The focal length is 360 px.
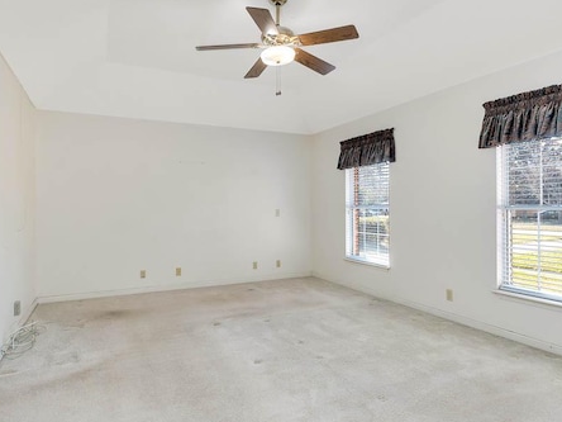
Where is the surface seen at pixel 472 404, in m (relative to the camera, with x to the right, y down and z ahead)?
(1.19, 1.22, 2.30)

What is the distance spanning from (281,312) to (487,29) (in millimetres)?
3389

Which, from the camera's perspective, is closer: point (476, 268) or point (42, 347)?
point (42, 347)

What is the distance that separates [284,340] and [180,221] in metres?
2.78

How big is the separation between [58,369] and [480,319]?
12.7 feet

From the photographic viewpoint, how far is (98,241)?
4.88 metres

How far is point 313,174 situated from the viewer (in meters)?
6.46

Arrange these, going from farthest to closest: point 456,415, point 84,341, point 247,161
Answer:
1. point 247,161
2. point 84,341
3. point 456,415

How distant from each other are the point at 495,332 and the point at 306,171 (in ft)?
12.5

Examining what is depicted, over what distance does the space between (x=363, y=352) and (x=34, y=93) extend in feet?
14.9

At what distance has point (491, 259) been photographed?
3653 mm

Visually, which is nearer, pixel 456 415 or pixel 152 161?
pixel 456 415

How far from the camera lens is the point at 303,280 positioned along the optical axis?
6065 mm

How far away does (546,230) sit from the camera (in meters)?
3.32

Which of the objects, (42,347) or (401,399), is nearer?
(401,399)

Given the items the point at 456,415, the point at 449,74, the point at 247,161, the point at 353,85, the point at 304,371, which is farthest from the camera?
the point at 247,161

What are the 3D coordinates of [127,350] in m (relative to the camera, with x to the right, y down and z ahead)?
(-1.36, 1.23, 3.07)

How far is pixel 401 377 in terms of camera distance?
2.67 m

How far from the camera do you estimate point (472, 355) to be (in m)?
3.07

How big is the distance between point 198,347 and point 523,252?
312 centimetres

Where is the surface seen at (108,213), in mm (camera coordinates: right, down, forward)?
(-2425, 41, 4950)

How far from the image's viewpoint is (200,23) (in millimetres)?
3298

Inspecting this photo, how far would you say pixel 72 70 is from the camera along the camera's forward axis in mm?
3982
